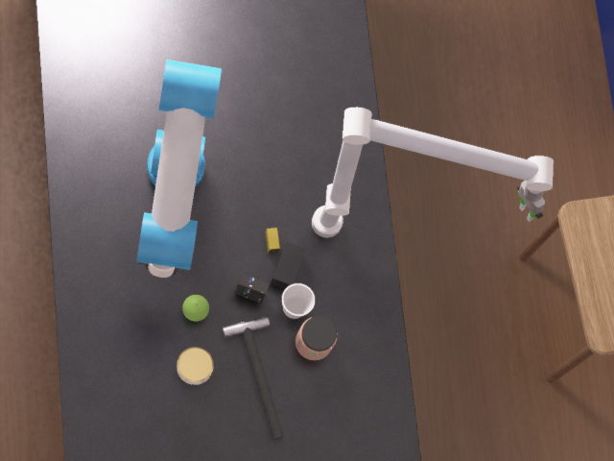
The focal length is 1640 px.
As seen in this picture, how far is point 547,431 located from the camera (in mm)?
4841

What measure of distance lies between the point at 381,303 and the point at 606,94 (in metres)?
1.553

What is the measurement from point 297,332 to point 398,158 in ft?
4.091

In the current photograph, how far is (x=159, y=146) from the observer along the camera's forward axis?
12.677 feet

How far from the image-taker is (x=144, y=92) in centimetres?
405.2

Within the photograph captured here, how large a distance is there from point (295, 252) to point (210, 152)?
337mm

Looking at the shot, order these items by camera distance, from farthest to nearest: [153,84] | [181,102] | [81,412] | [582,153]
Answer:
[582,153] > [153,84] > [81,412] > [181,102]

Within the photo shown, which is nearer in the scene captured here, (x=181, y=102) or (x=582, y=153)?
(x=181, y=102)

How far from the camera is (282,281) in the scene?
12.804ft

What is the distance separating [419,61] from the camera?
5.131 m

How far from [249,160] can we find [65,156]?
1.470 feet

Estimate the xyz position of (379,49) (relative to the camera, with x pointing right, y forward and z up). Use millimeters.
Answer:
(226, 5125, 564)

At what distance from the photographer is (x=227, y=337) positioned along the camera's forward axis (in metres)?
3.901

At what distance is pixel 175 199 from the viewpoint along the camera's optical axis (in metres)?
3.441

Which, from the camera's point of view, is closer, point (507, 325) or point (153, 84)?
point (153, 84)

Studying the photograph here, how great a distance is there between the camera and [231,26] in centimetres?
413.4

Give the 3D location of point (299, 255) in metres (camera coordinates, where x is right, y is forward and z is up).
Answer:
(-0.017, 3.927, -0.061)
